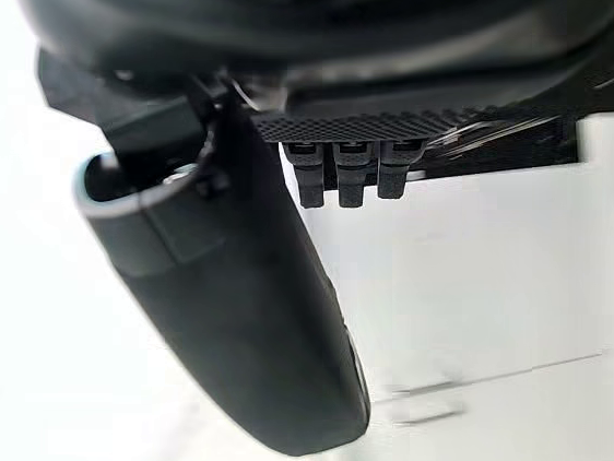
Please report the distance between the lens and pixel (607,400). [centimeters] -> 64.8 centimeters
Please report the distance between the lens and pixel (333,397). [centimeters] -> 6.6 centimeters
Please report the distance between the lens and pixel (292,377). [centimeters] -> 6.0 centimeters
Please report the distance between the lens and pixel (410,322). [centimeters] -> 58.5 centimeters
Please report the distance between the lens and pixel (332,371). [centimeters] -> 6.3 centimeters
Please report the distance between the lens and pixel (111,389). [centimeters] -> 66.3 centimeters
